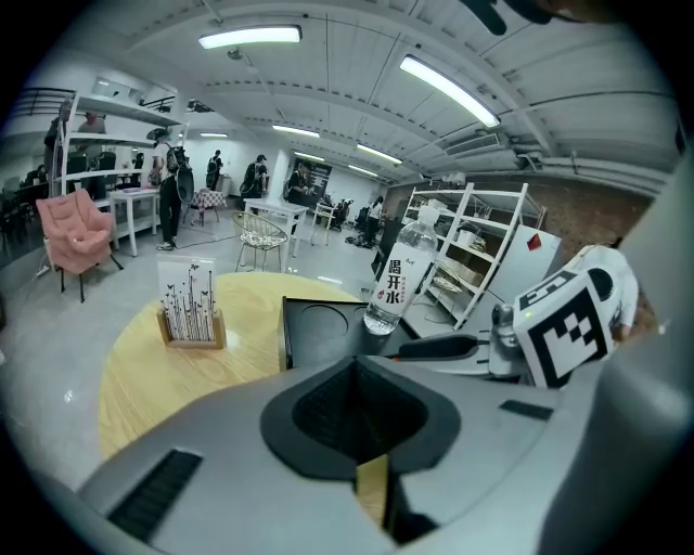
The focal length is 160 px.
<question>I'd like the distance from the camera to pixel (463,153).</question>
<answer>I'd estimate 218 centimeters.</answer>
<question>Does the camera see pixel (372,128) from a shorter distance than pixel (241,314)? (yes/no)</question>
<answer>no</answer>
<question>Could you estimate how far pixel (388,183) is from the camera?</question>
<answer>Looks like 467 centimeters.</answer>
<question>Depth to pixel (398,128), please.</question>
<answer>About 238 centimeters.</answer>
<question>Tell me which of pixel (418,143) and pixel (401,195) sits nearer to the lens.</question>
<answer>Pretty sure it's pixel (418,143).</answer>
